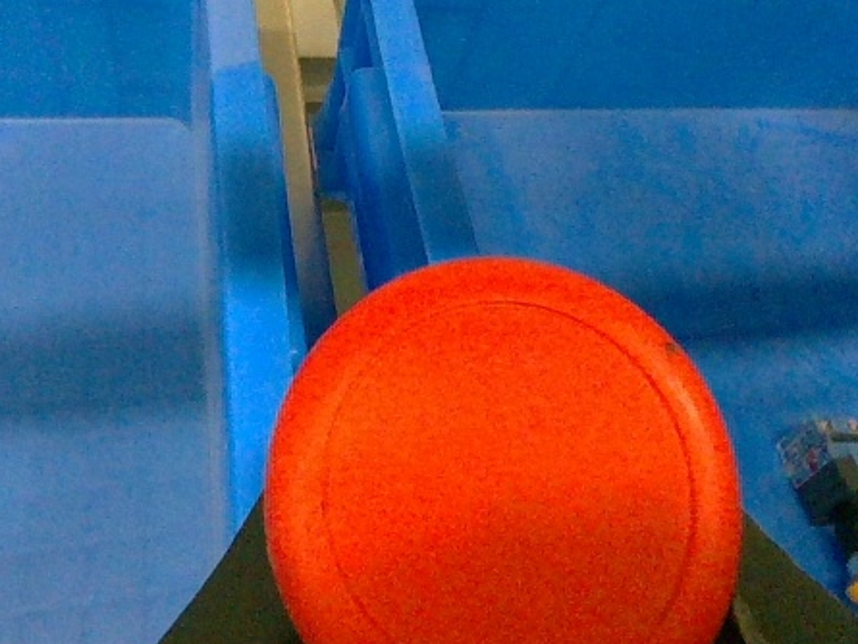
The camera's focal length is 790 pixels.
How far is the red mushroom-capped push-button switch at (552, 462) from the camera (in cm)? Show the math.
Real size ≈ 3.7 cm
Opposite edges: (268, 462), (735, 462)
Size in the image = 735 - 268 = 467 px
Distance = focal length * real size / size in the image = 790 * 3.7 / 467 = 6.3 cm
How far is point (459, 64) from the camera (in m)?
0.415
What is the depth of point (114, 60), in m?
0.366
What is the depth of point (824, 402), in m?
0.405
